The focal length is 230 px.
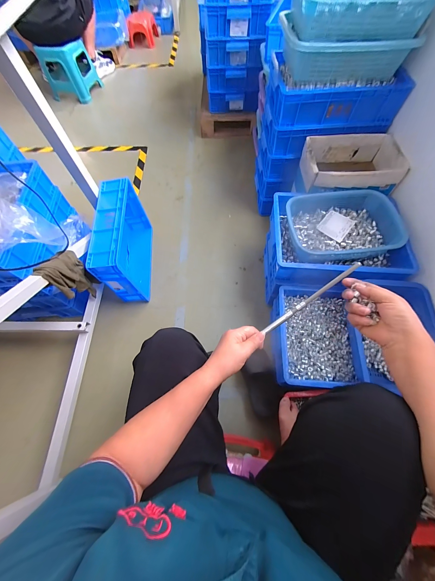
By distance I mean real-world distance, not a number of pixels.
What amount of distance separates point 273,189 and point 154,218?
0.592 m

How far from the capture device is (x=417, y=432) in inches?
11.71

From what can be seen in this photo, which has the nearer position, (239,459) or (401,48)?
(239,459)

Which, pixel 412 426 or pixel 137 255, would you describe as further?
pixel 137 255

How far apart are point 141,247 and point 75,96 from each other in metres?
1.424

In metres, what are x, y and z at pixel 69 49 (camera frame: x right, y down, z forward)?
(-0.918, -1.490, 1.410)

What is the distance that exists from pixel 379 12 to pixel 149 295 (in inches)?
43.21

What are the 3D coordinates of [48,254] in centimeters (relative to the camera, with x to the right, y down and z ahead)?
(-55.8, -12.0, 75.3)

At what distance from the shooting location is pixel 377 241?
756mm

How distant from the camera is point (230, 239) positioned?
1.086 meters

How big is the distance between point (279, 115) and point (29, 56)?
2013 millimetres

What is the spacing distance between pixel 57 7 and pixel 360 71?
5.631ft

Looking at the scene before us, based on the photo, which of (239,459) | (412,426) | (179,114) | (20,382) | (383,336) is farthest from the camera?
(179,114)

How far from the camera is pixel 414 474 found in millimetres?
287

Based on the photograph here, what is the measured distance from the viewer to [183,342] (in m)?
0.450

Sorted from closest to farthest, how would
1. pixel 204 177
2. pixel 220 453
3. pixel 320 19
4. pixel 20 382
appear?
pixel 220 453, pixel 320 19, pixel 20 382, pixel 204 177

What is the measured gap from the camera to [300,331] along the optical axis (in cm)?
72.6

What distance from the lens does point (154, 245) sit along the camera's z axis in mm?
1099

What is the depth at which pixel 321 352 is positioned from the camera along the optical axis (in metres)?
0.705

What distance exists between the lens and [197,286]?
97.7 centimetres

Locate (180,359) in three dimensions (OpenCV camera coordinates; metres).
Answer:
(-0.069, 0.129, 0.428)

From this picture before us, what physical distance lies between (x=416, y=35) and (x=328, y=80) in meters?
0.230
